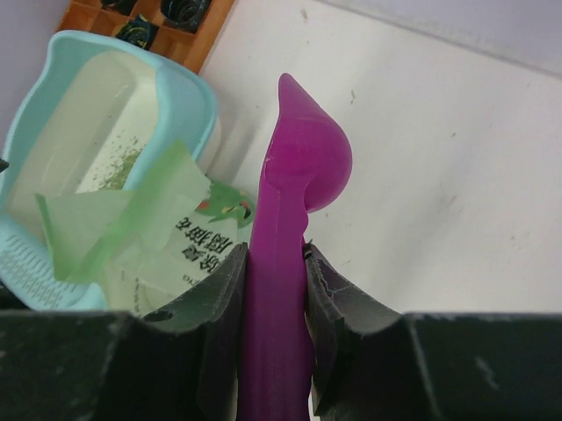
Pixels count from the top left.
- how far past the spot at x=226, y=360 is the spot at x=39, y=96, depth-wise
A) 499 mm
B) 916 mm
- A
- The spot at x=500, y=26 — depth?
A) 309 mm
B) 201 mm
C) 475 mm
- C
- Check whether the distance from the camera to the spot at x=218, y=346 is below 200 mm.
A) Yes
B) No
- A
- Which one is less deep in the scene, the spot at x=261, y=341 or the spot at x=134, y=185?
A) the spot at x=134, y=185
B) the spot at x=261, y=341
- B
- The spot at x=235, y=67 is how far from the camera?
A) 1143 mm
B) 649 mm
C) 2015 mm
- B
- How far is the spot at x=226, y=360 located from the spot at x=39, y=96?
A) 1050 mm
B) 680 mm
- B
